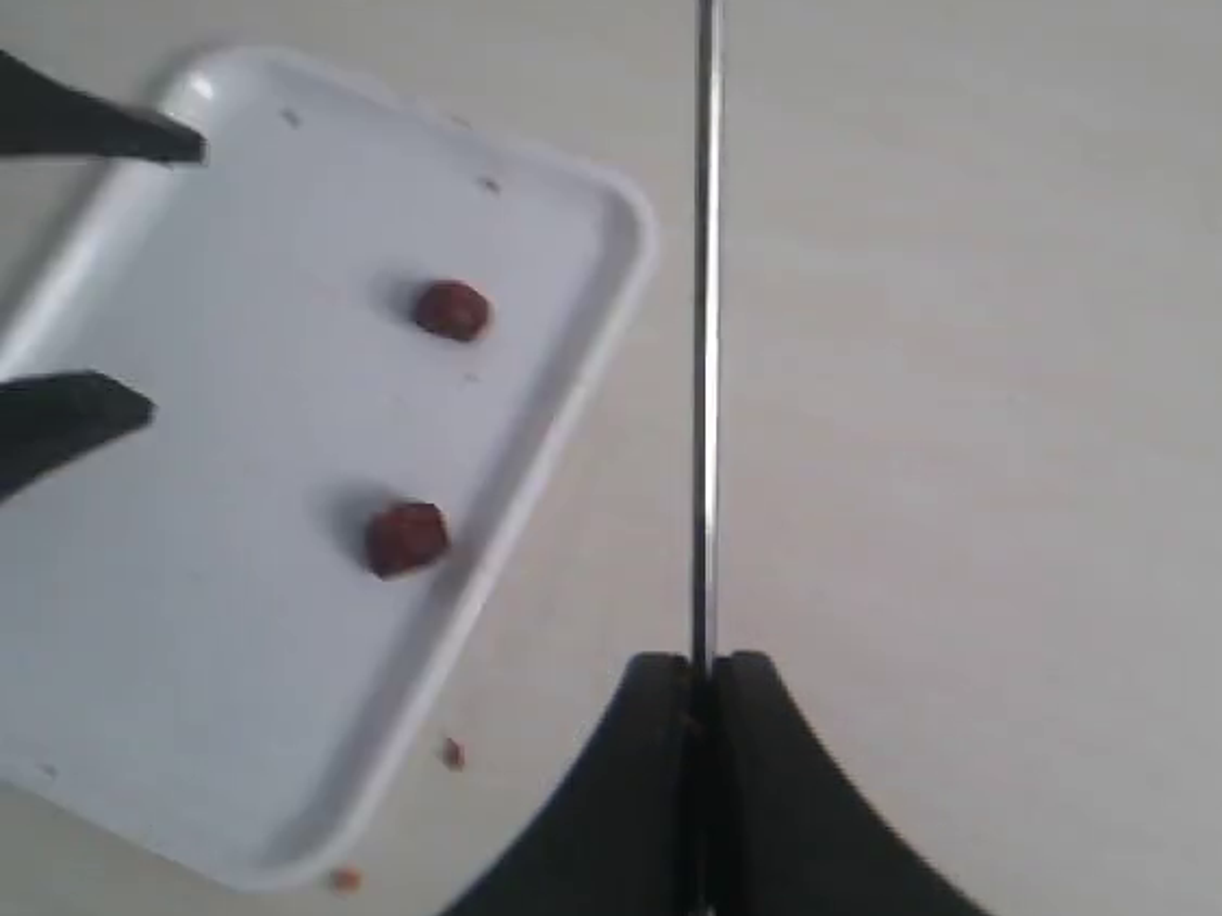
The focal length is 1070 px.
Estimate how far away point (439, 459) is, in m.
0.357
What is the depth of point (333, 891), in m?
0.326
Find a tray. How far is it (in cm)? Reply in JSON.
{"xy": [220, 684], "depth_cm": 34.0}
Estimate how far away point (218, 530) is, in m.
0.353
